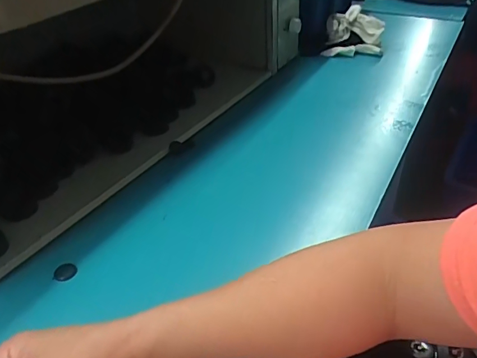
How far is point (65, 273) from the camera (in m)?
0.431
